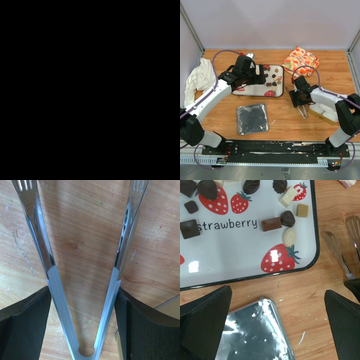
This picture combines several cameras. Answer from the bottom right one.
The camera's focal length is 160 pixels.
How big is the sideways gap from the hand to the square silvery metal tin near column 255, row 330, and which way in centimetres? Roughly is fine. Digits only. Count left as positive.
Answer: +5
What's the straight-line gap from fingertip to the white strawberry-printed tray near column 228, row 266 in centimetres? Roughly is fine. Digits only.
Answer: 18
how far do the fingers have to go forward to get to the square silvery metal tin near column 255, row 330
Give it in centimetres. Roughly is fine. Digits only.
Answer: 4
